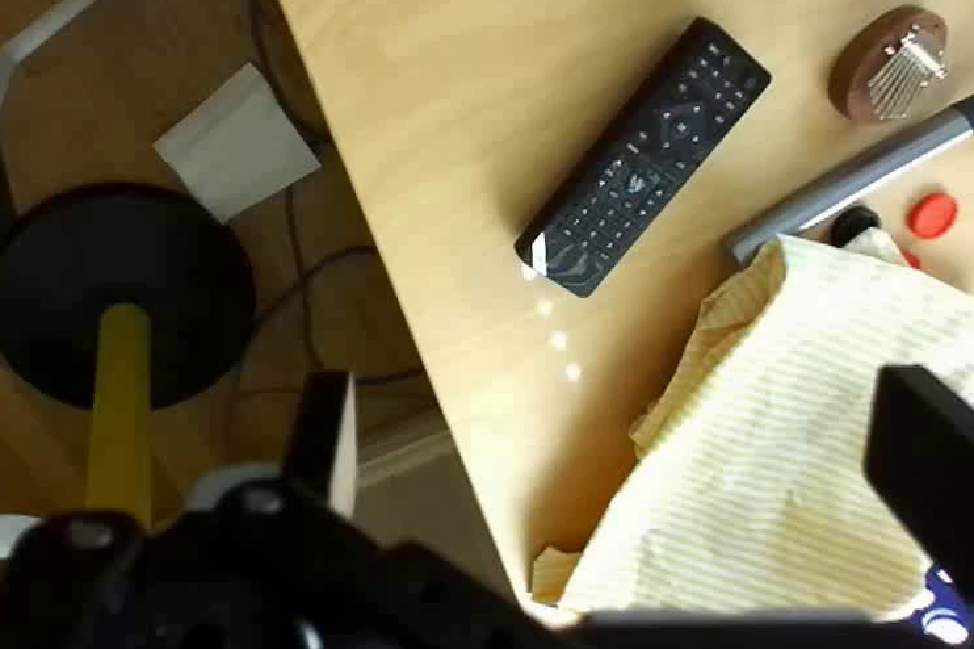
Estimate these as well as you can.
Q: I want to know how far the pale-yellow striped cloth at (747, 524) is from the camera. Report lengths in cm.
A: About 70.5 cm
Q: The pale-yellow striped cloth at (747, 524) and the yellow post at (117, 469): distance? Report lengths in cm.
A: About 67.8 cm
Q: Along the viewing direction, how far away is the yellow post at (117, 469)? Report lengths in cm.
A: About 105.8 cm
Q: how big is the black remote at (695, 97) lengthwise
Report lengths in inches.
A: About 6.3 in
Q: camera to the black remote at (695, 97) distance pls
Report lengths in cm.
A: About 51.2 cm
